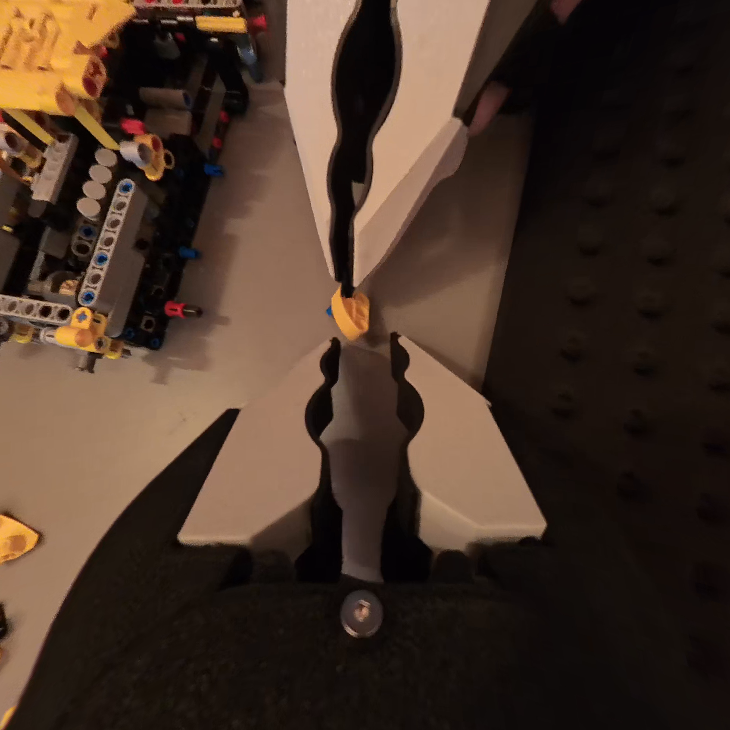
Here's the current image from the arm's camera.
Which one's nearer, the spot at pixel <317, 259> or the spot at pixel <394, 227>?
spot at pixel <394, 227>
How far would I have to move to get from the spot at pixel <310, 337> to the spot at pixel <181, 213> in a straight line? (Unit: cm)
9.1
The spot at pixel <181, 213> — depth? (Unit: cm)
17.5
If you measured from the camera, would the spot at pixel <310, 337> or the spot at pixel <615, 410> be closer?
spot at pixel <615, 410>
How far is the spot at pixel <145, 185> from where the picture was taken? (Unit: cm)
16.3
